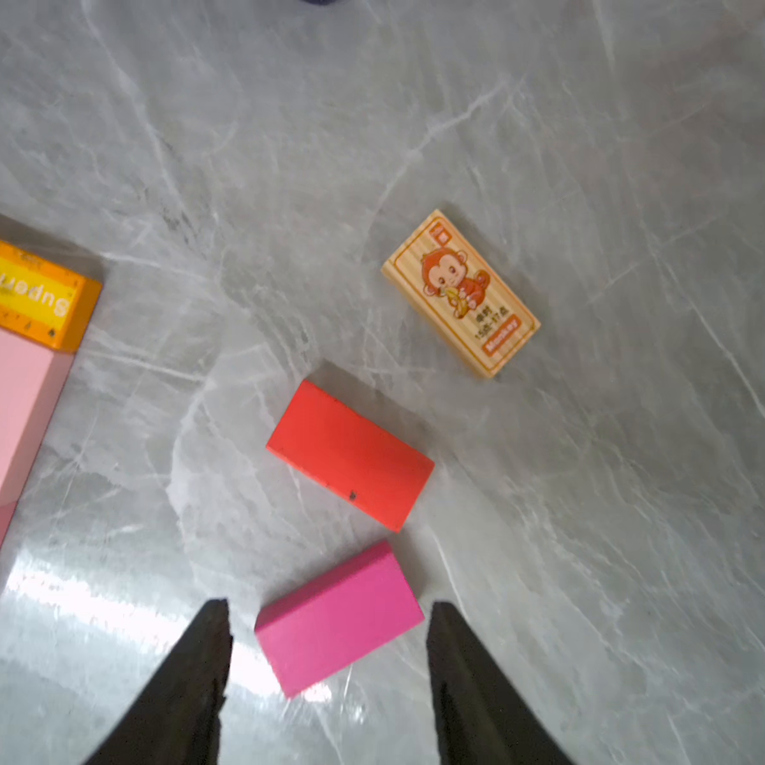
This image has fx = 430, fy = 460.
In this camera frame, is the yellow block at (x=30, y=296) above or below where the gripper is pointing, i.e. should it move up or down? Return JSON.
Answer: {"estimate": "up"}
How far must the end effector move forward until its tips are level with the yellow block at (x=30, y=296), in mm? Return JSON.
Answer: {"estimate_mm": 94}
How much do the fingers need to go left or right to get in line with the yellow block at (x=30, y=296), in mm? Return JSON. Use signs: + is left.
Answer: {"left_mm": 114}
